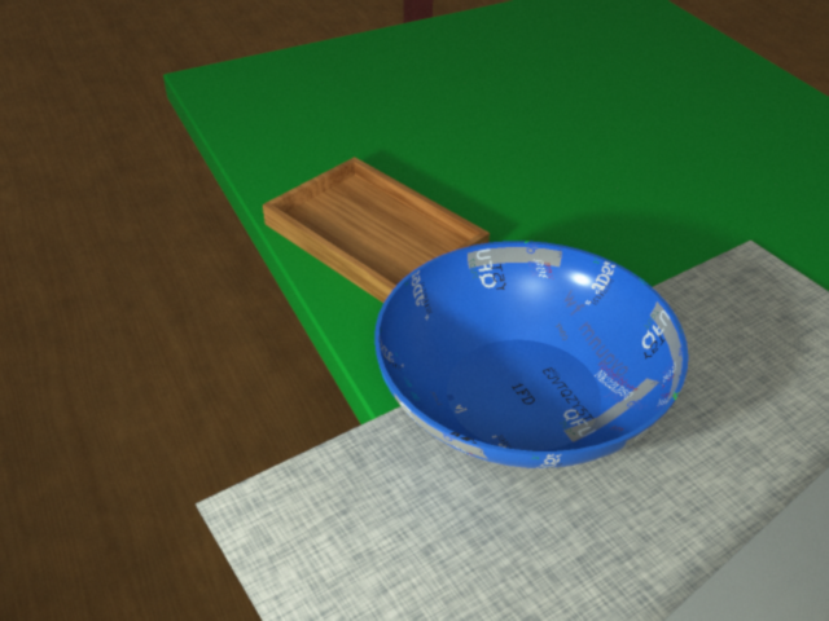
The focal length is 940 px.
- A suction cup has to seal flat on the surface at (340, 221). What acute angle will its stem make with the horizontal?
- 90°
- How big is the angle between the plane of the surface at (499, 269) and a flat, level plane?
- 58°
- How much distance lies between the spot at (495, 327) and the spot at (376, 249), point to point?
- 11.9 cm
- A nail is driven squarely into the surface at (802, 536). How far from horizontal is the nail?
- 90°
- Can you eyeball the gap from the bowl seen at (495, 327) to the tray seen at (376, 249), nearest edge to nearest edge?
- 3.3 cm
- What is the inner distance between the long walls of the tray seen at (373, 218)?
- 8.2 cm
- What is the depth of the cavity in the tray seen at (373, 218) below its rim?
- 1.3 cm
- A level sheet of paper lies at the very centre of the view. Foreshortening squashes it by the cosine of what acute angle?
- 49°
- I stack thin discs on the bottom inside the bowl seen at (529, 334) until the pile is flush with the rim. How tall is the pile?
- 4.7 cm
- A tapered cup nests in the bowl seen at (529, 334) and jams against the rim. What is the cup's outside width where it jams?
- 17.1 cm
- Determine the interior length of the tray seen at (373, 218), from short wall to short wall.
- 13.2 cm
